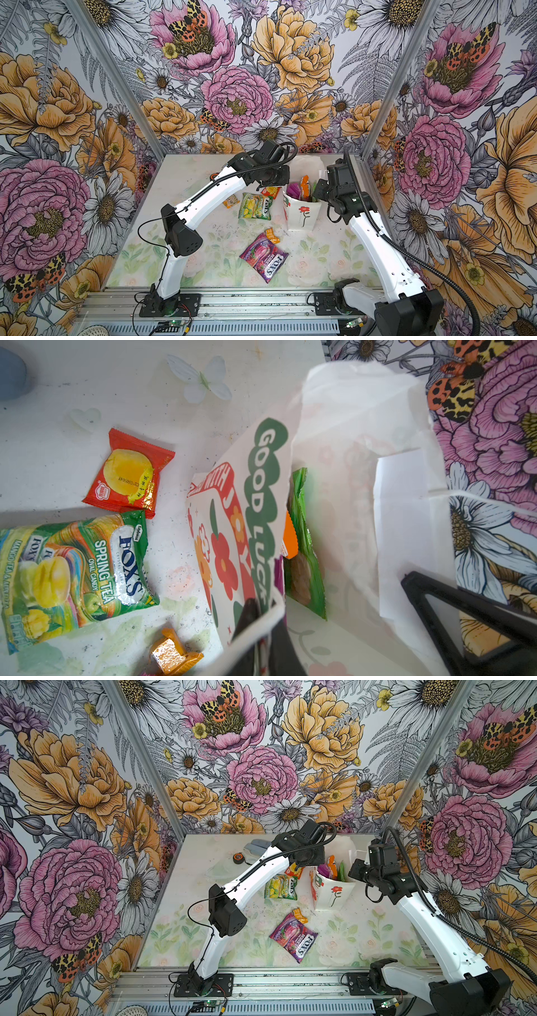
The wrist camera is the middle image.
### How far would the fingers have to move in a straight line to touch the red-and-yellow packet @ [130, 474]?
The gap is 26.3 cm.

